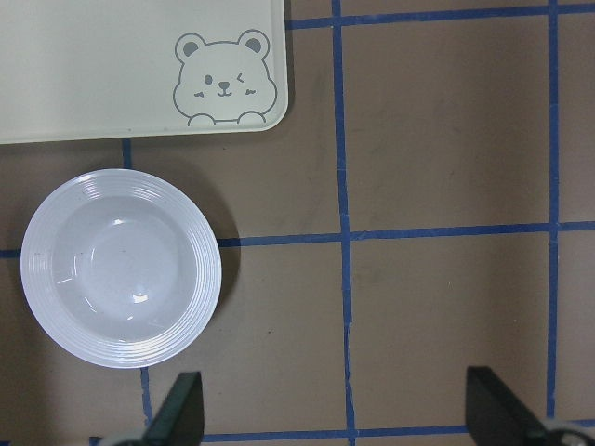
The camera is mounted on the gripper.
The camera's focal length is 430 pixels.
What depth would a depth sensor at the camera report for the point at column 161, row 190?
46.2 centimetres

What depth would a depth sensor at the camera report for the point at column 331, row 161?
48.6 centimetres

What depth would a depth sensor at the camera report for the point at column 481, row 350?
50.4 centimetres

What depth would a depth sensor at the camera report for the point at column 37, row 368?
51.5 centimetres

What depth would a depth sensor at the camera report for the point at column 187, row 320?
48.4 centimetres

